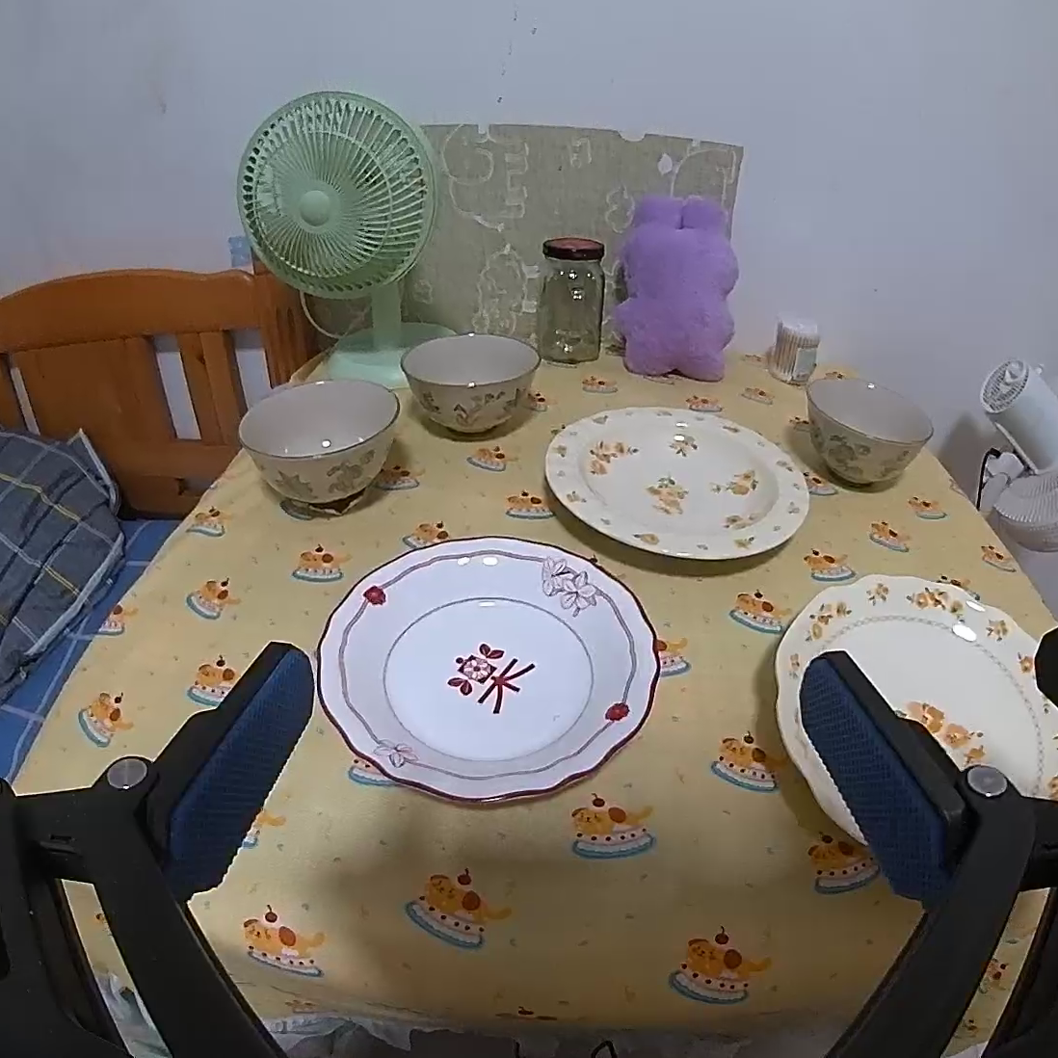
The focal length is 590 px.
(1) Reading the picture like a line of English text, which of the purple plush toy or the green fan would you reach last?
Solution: the purple plush toy
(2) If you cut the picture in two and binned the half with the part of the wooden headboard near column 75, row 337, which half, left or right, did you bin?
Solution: left
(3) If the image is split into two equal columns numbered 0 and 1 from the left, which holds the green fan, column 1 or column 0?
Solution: column 0
